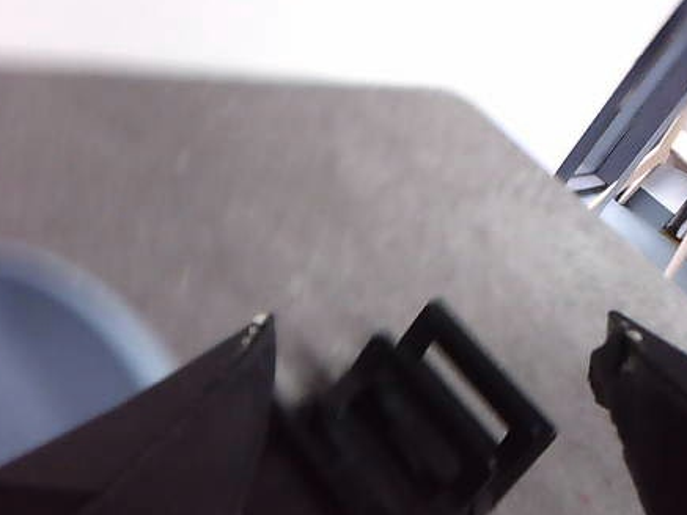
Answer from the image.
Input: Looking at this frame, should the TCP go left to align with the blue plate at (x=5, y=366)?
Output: Yes
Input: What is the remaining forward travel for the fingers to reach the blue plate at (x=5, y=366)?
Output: 0.077 m
